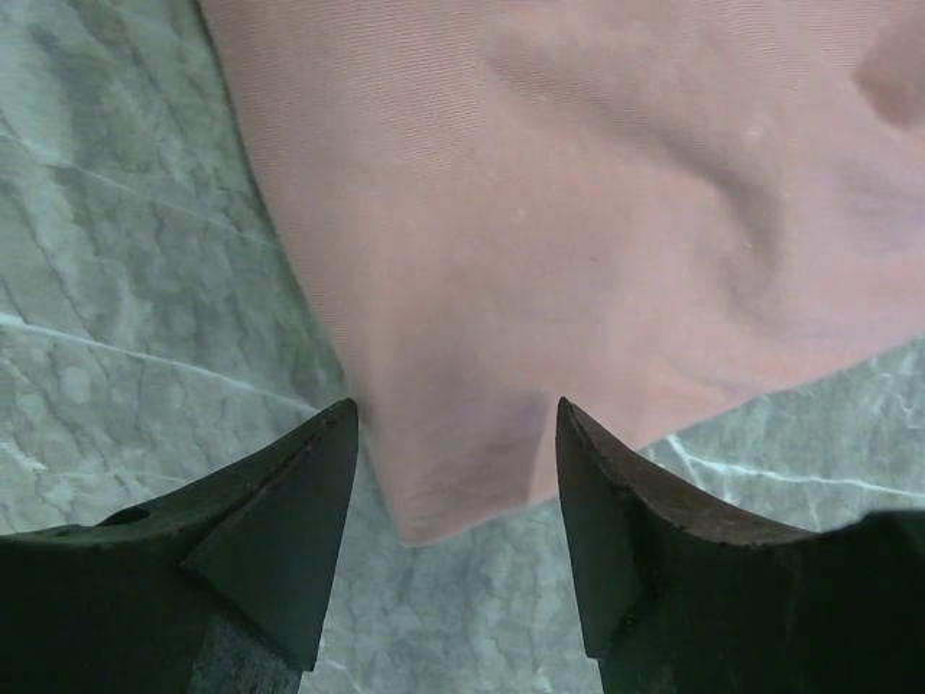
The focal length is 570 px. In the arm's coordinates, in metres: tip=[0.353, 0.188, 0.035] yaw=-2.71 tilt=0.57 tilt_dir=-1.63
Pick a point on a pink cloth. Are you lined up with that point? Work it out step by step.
Pink cloth: at (643, 210)
Spot straight below the gripper: (440, 391)
Offset right in the picture ≈ 0.059 m
Offset up in the picture ≈ 0.049 m
Picture right, in the arm's axes = (cos(yaw), sin(yaw)) = (cos(-2.71), sin(-2.71)) = (-0.908, -0.418)
Picture up, in the arm's axes = (-sin(yaw), cos(yaw)) = (0.418, -0.908)
Move = offset right × picture right + offset up × picture up = 0.059 × (-0.908, -0.418) + 0.049 × (0.418, -0.908) = (-0.033, -0.069) m
Goal = tip + move = (0.353, 0.188) + (-0.033, -0.069) = (0.320, 0.119) m
Length of the move = √((-0.033)² + (-0.069)²) = 0.076 m
Lined up (within 0.02 m)? 0.076 ≥ 0.02, so no
